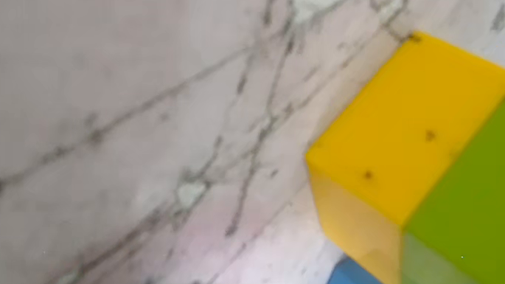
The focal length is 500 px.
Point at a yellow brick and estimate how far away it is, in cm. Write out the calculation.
Location: (392, 143)
Endpoints: (338, 117), (442, 175)
Span in pixels = sqrt((442 - 338)^2 + (175 - 117)^2) = 119 px
Actual span ≈ 1.8 cm
Distance = focal length * actual span / span in pixels = 500 * 1.8 / 119 = 7.6 cm
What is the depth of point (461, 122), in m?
0.08
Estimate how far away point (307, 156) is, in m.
0.08
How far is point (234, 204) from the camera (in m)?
0.08
